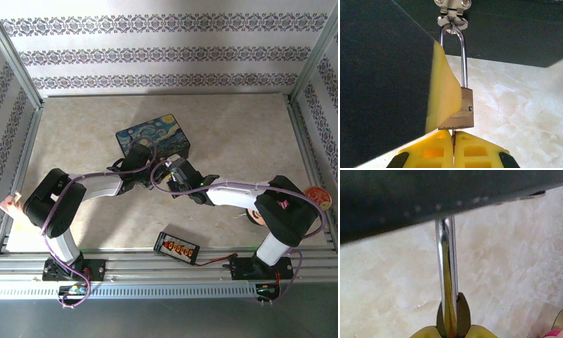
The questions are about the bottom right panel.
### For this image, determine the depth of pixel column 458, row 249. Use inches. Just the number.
7.3

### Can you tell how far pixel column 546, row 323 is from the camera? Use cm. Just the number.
47.3

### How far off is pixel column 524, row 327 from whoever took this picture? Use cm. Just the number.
36.5

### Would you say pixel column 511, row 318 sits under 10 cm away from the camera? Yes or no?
No

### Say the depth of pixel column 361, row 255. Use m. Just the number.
0.122

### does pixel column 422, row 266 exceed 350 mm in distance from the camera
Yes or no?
No

